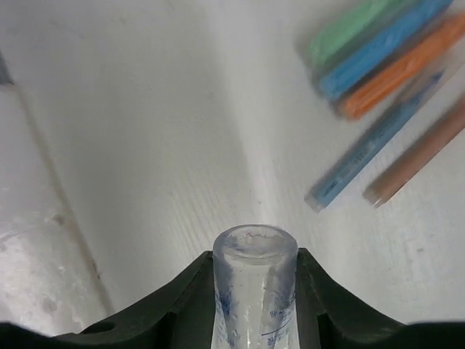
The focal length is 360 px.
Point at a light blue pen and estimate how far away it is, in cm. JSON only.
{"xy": [444, 67], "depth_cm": 20.4}
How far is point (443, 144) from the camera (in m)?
0.209
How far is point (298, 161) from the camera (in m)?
0.221
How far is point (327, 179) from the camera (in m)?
0.222
